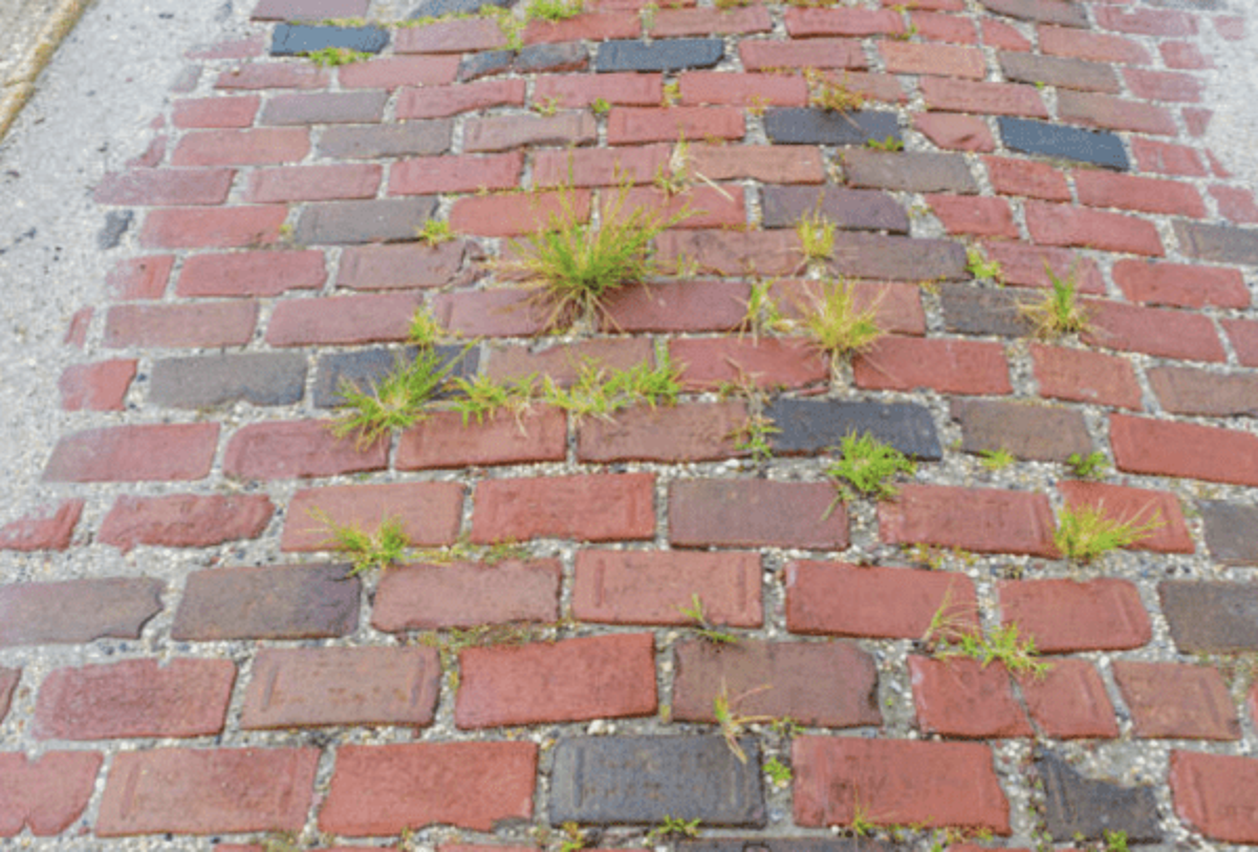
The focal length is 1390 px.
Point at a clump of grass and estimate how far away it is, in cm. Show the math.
Position in the image: (590, 254)
Edge pixels: (531, 286), (684, 208)
Size in pixels = √((684 − 531)² + (286 − 208)²) = 172 px
Real size ≈ 21.0 cm
Depth = focal length × real size / size in pixels = 1390 × 21.0 / 172 = 169.7 cm
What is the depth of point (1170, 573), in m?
1.497
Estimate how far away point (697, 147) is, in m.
1.901
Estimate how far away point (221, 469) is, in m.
1.579
